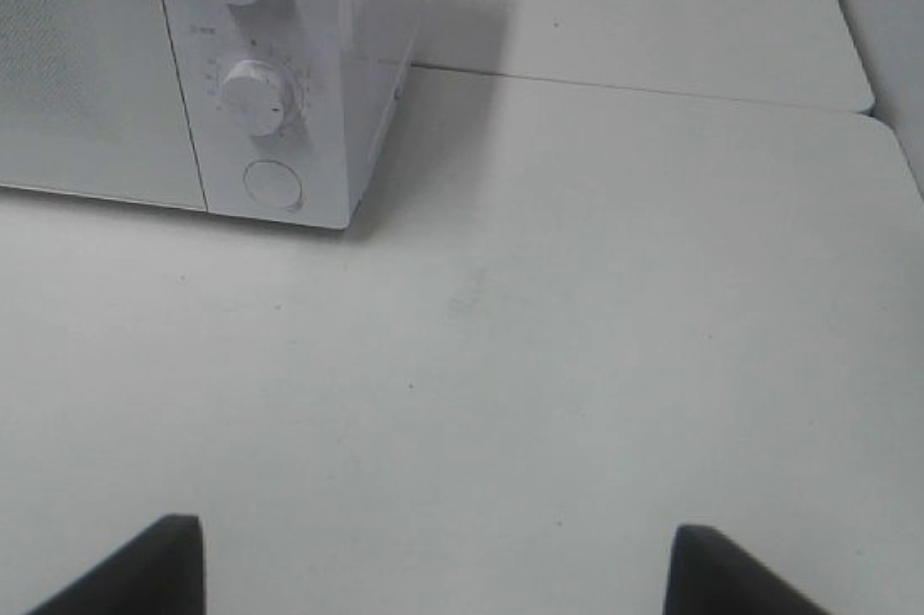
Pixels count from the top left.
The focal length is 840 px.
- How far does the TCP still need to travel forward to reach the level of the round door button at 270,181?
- 417 millimeters.
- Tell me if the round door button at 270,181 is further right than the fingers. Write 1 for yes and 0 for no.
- 0
